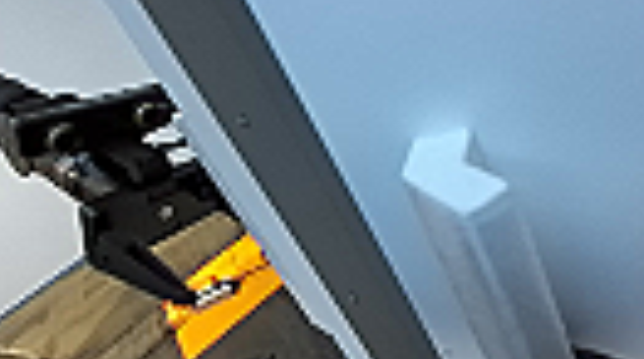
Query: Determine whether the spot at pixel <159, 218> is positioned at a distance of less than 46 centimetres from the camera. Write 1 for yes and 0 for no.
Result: 1
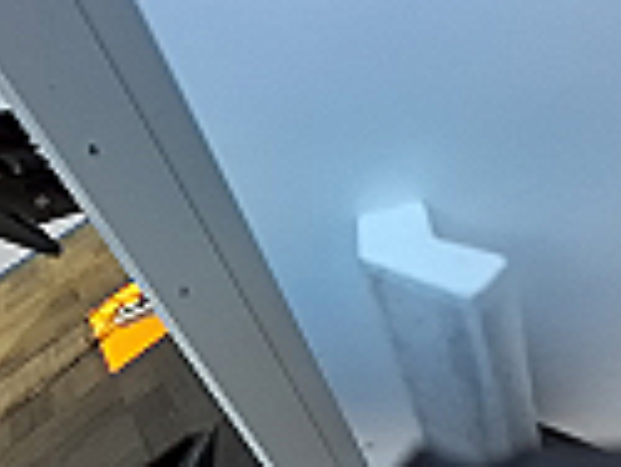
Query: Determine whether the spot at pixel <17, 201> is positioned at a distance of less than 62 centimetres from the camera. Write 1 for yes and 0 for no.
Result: 1
